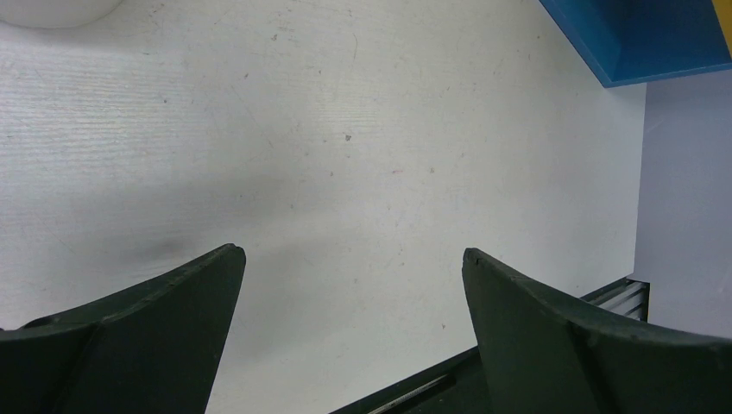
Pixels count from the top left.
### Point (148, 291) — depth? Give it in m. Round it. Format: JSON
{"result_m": 0.09}

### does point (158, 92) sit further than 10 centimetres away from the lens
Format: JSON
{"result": true}

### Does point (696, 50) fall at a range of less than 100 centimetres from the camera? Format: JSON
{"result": true}

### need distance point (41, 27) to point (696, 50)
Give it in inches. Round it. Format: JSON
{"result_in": 24}

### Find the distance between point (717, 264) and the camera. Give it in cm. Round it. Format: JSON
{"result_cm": 58}

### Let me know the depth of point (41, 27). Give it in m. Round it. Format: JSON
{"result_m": 0.18}

